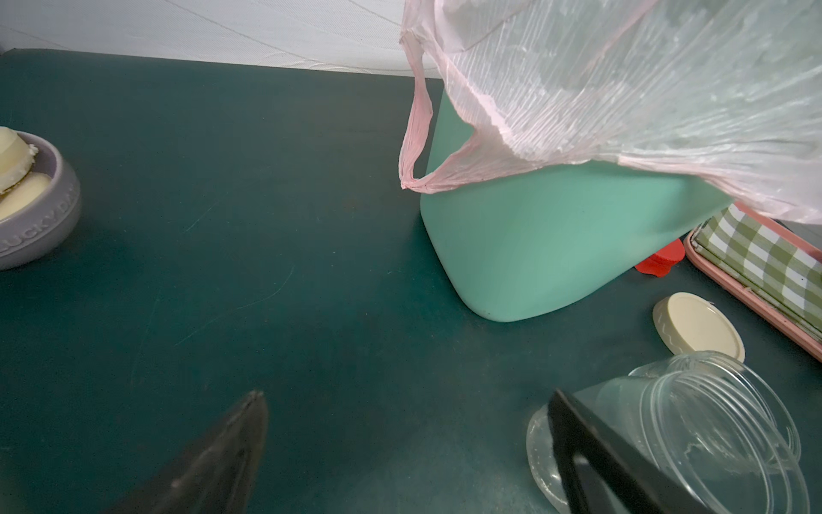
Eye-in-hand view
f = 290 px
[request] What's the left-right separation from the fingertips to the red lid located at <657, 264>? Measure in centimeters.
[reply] Close to 30.9 cm to the right.
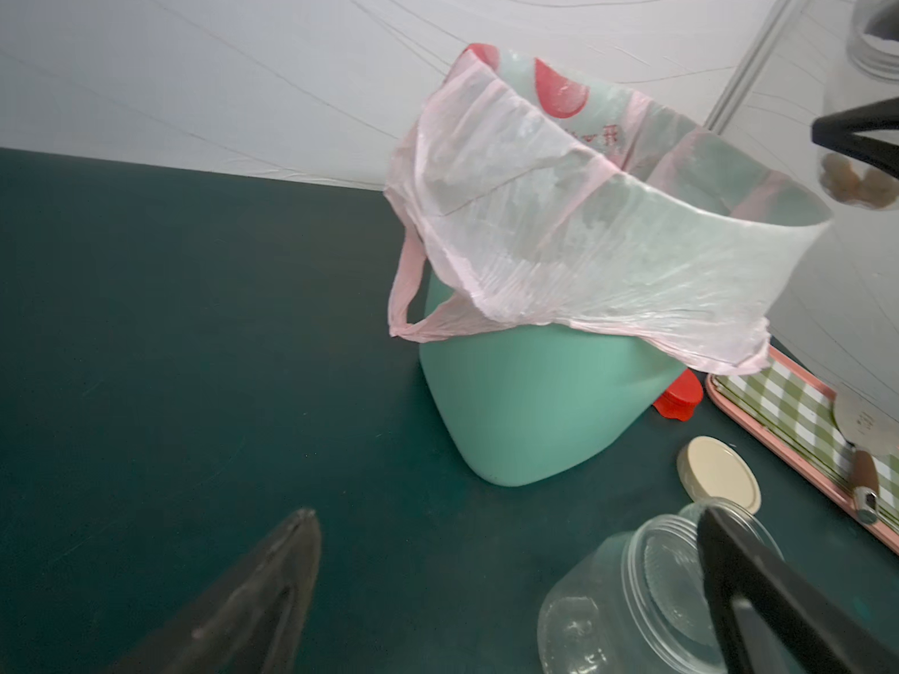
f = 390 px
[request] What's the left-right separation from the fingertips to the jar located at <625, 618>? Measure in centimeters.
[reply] Close to 5.7 cm to the right.
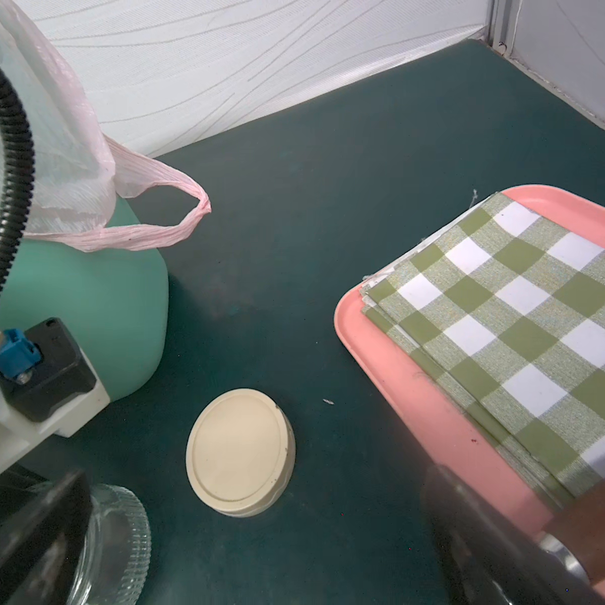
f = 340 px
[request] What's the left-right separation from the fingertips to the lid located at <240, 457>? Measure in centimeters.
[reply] Close to 1.1 cm to the left.
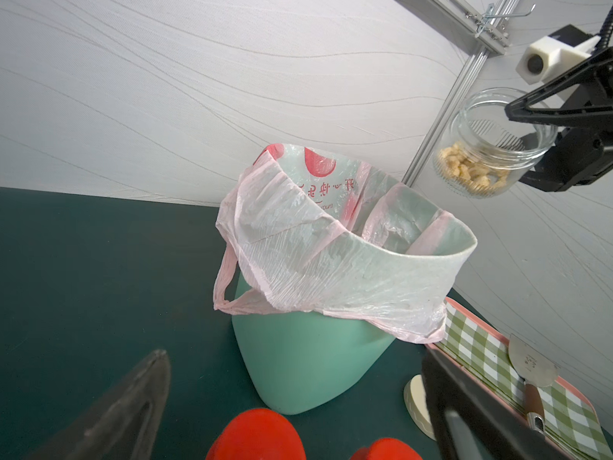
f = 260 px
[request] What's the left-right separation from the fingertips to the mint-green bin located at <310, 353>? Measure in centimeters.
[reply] Close to 1.6 cm to the right.
